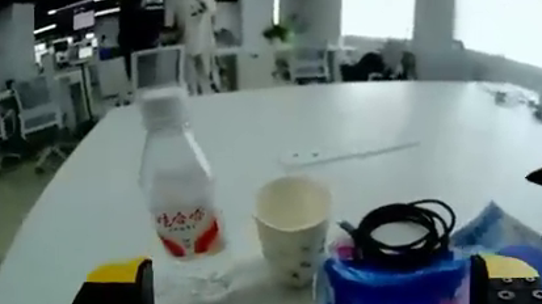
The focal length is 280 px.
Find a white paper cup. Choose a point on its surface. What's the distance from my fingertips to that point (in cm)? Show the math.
Where the fingertips would meet: pixel (298, 251), depth ~ 12.4 cm
White paper cup: pixel (294, 203), depth ~ 24.3 cm
Forward = object depth - fingertip depth = 24.3 - 12.4 = 11.9 cm
Right of the fingertips ~ -0.6 cm
Down from the fingertips ~ 0.2 cm
Straight-line distance = sqrt(forward**2 + right**2 + down**2) = sqrt(11.9**2 + (-0.6)**2 + 0.2**2) = 11.9 cm
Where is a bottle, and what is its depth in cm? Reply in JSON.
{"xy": [175, 177], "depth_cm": 15.9}
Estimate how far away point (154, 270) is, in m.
0.23
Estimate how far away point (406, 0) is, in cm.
290.0
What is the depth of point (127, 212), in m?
0.31
